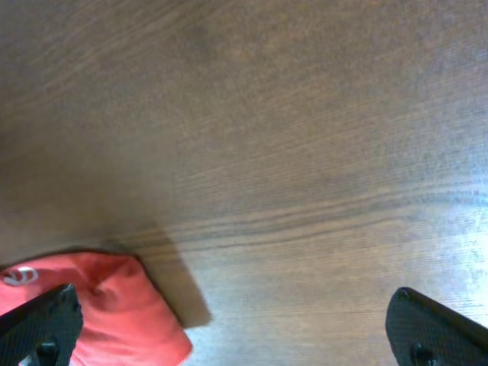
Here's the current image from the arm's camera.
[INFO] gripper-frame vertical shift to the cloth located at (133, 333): down 6.8 in
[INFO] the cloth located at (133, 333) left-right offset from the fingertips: left 3.5 in
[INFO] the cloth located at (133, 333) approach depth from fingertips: 5.4 in
